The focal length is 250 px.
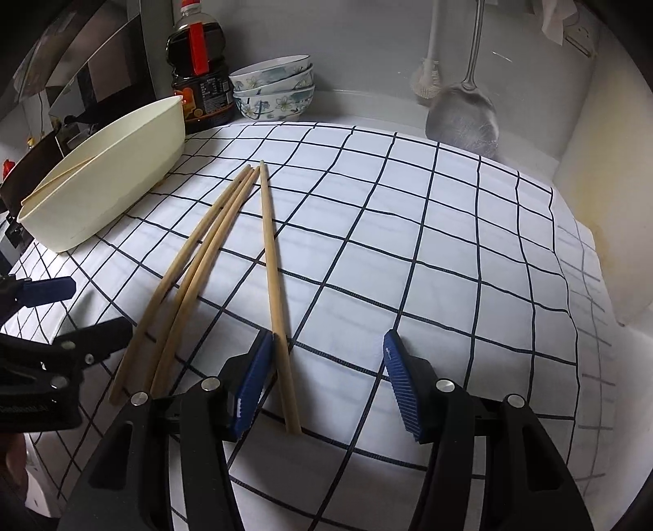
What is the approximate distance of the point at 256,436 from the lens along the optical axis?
0.10 metres

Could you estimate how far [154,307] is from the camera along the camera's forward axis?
135 mm

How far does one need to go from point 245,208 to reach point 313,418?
0.16 m

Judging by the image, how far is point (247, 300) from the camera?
5.55 inches

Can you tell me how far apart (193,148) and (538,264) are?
411 mm

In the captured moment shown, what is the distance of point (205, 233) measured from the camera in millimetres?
176

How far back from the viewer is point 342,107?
1.080ft

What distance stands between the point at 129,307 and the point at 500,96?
48.9cm

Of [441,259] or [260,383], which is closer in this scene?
[260,383]

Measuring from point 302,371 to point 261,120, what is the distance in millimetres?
320

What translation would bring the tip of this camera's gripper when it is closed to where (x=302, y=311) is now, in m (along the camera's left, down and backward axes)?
(0.015, -0.019, -0.008)

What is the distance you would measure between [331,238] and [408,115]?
0.931 ft

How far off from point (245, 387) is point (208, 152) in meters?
0.29

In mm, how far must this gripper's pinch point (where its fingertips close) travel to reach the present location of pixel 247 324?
46

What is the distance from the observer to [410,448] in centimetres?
9.3

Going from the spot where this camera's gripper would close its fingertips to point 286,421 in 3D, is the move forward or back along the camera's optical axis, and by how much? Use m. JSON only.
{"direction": "back", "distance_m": 0.028}

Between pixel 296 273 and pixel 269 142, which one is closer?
pixel 296 273

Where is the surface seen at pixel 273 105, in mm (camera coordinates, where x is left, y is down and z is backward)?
(69, -221, -260)

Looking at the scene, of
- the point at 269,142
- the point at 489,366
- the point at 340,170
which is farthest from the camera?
the point at 269,142

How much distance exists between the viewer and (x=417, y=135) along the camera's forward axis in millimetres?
301

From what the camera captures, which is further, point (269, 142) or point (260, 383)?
point (269, 142)

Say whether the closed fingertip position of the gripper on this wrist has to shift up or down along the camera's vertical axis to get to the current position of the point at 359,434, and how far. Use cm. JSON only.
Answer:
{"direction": "down", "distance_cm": 3.5}

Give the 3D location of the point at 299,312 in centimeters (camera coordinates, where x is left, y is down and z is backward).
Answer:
(1.5, 1.8, -13.7)

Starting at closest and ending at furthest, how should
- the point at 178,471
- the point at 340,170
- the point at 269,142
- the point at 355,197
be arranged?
1. the point at 178,471
2. the point at 355,197
3. the point at 340,170
4. the point at 269,142

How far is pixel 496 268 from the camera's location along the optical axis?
15.2 centimetres

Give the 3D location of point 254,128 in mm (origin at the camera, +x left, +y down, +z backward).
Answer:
(94, -190, -268)

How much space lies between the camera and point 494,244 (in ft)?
0.55
